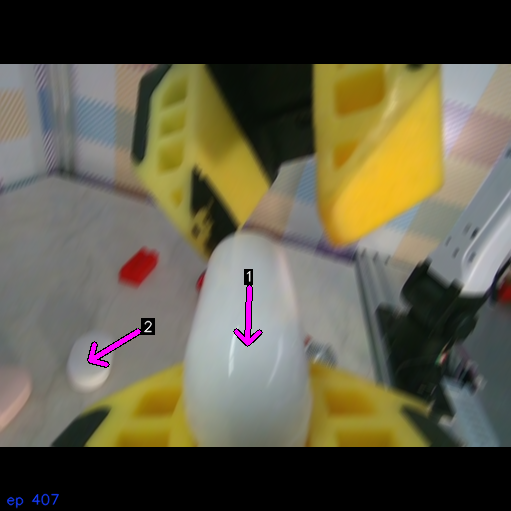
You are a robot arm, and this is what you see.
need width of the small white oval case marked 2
about 4.2 centimeters
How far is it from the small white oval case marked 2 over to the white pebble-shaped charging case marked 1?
about 32.3 centimeters
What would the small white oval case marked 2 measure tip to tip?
about 6.0 centimeters
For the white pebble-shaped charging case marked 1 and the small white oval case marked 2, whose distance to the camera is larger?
the small white oval case
